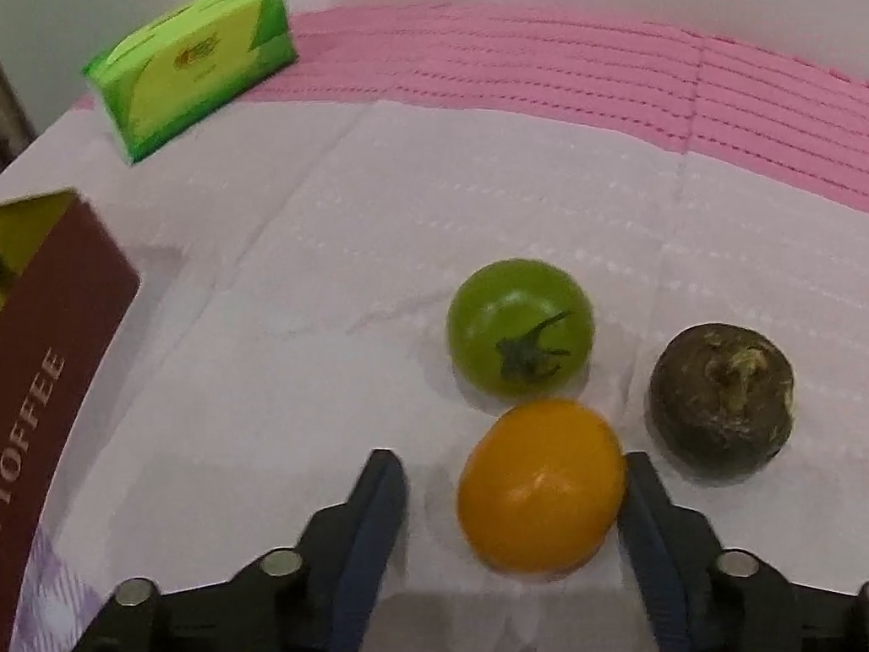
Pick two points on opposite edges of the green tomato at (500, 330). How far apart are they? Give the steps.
True span ~ 3.6 cm
Opposite edges: (447, 338), (593, 317)
Span in pixels = sqrt((593 - 447)**2 + (338 - 317)**2) = 148 px
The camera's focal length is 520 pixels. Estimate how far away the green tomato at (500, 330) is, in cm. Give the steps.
Depth = focal length * true span / span in pixels = 520 * 3.6 / 148 = 12.6 cm
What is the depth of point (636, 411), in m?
0.14
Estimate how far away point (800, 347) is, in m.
0.14
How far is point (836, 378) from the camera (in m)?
0.14
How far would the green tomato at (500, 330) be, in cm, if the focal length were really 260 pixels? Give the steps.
Depth = focal length * true span / span in pixels = 260 * 3.6 / 148 = 6.3 cm
